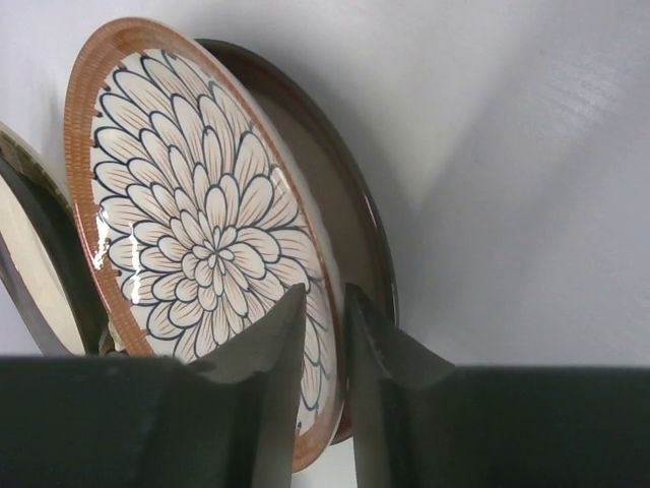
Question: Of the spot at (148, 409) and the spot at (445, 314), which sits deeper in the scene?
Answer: spot at (445, 314)

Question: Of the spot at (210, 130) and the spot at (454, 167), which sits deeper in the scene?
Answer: spot at (210, 130)

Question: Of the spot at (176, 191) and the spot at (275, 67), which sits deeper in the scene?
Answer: spot at (176, 191)

